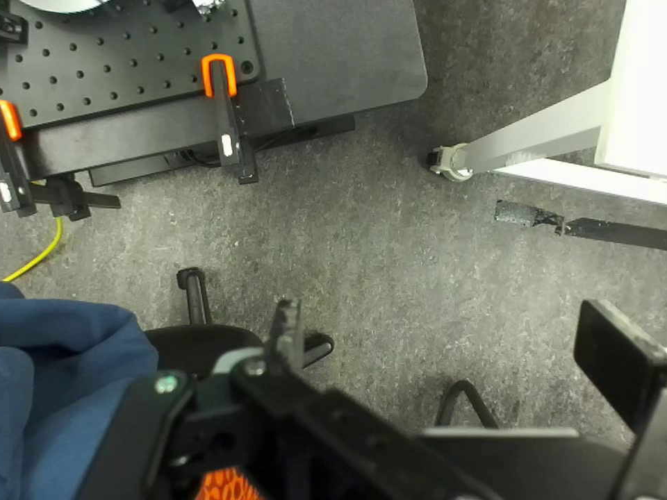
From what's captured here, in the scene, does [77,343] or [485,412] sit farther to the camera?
[485,412]

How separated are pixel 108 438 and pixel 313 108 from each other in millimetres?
444

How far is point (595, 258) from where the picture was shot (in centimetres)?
126.4

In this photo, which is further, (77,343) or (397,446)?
(77,343)

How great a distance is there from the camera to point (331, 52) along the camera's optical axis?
19.38 inches

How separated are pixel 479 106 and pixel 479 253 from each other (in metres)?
0.356

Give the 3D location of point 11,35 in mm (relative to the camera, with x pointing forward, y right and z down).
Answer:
(468, -293, -196)

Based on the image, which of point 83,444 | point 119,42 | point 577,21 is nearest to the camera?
point 83,444

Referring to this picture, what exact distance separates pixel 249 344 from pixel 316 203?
0.563 meters

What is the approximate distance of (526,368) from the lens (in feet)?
4.193

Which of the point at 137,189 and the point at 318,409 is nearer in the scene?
the point at 318,409

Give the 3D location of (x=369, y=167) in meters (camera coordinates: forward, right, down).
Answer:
(1.237, 0.087, -0.200)

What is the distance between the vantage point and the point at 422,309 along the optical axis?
1.264 meters

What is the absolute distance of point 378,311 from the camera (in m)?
1.262

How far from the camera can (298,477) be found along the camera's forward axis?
9.8cm

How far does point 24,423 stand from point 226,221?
0.926m

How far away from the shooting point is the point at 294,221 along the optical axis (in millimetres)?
1243

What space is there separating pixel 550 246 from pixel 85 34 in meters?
1.114

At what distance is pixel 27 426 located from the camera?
1.131 ft

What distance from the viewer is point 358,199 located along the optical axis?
4.075 feet

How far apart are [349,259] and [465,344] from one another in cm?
36.0

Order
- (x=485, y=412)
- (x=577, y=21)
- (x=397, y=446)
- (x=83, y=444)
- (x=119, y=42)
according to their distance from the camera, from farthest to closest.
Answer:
(x=577, y=21) → (x=485, y=412) → (x=119, y=42) → (x=83, y=444) → (x=397, y=446)

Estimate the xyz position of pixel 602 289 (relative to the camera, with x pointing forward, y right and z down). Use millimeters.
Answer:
(1269, 672, 100)
